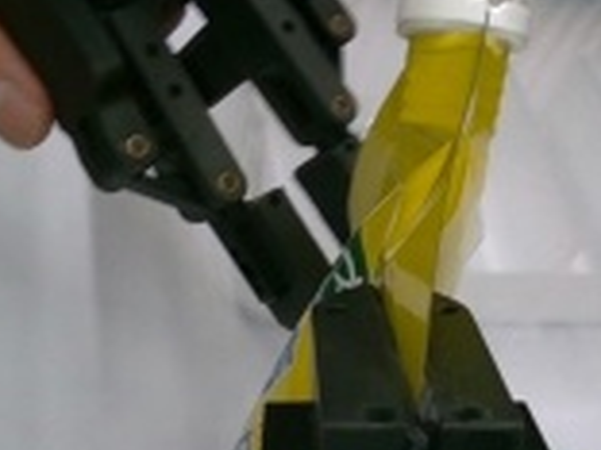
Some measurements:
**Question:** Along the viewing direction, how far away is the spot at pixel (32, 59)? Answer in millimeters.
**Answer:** 185 mm

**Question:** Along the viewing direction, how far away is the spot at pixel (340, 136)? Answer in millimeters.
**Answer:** 216 mm

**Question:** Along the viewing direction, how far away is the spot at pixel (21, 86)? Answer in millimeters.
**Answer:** 185 mm

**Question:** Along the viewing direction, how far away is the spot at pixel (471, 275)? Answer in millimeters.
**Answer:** 332 mm

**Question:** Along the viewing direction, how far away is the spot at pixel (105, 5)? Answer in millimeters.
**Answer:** 184 mm

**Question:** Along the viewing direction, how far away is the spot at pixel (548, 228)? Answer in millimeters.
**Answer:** 427 mm

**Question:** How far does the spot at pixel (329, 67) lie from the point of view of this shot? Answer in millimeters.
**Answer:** 217 mm

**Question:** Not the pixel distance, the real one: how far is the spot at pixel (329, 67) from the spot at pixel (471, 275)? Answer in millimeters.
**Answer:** 143 mm

